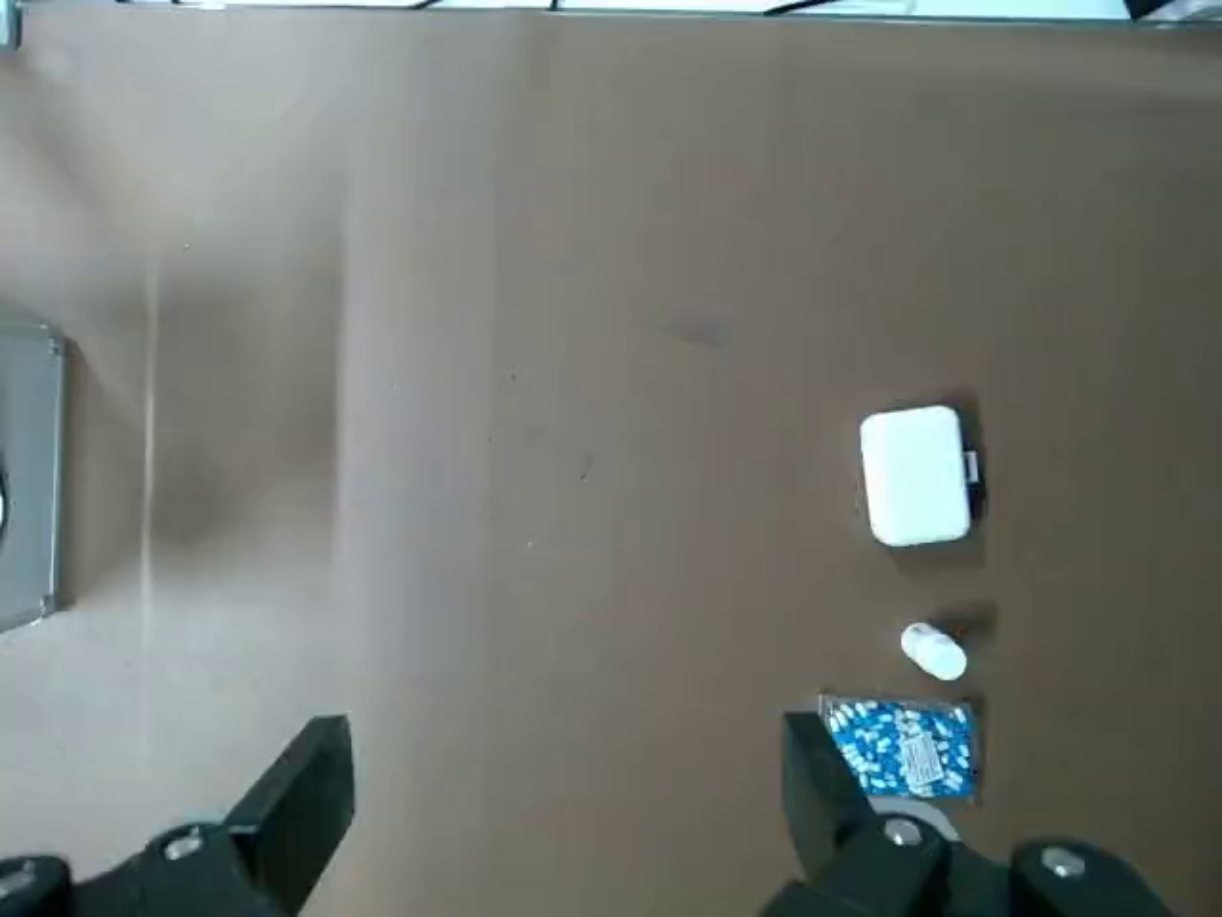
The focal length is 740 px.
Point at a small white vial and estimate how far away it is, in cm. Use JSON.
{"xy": [936, 654], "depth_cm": 58.7}
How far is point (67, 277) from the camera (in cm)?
62.5
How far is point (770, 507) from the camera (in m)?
0.626
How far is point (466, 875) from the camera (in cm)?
64.1
